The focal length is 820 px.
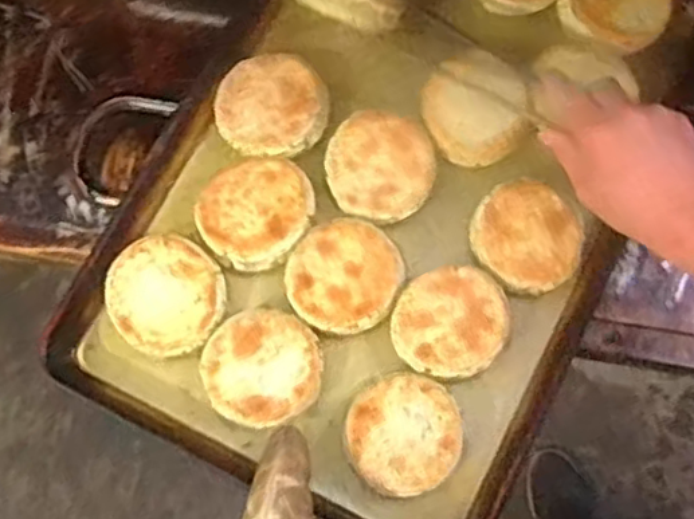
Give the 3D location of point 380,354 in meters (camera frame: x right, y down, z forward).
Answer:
(0.031, 0.084, 0.728)

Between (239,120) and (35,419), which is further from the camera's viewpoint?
(35,419)

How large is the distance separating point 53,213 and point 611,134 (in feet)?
1.67

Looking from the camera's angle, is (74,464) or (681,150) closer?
(681,150)

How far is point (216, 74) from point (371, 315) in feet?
0.88

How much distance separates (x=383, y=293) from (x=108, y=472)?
1.11 m

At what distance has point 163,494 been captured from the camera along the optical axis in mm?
1597

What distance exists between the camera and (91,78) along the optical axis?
81.9 centimetres

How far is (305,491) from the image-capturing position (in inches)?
25.06

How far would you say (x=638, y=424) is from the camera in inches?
60.25

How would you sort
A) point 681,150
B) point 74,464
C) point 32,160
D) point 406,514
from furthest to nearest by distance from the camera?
point 74,464 → point 32,160 → point 406,514 → point 681,150

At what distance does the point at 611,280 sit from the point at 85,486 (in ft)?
4.06

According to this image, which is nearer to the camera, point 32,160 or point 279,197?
point 279,197

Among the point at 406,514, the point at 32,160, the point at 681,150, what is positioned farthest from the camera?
the point at 32,160

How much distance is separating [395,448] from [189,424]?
18.3cm

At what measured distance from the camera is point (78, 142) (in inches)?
31.71

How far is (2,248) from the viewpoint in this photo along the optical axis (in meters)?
0.78

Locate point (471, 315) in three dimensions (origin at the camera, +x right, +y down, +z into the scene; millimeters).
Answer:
(106, 48, 690)

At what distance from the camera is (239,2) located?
770 millimetres

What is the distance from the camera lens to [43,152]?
2.631 ft

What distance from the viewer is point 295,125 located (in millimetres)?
744

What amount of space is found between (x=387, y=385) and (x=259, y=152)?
23.9cm

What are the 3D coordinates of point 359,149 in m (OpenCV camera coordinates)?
(0.012, -0.098, 0.735)
